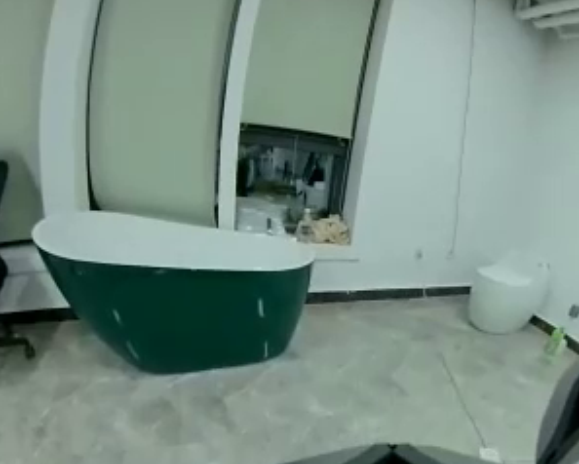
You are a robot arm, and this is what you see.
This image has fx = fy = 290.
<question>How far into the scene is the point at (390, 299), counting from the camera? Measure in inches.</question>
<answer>Approximately 86.3 inches.</answer>
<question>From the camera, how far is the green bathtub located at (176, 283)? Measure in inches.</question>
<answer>44.7 inches.</answer>
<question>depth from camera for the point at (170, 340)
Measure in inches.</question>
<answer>I'd say 48.3 inches.</answer>
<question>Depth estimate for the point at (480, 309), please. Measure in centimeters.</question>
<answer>About 173.8 centimeters from the camera.</answer>
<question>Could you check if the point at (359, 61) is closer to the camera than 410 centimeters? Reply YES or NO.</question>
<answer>YES</answer>
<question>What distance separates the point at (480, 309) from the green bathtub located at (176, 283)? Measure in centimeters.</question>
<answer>Best guess: 189.8 centimeters.</answer>
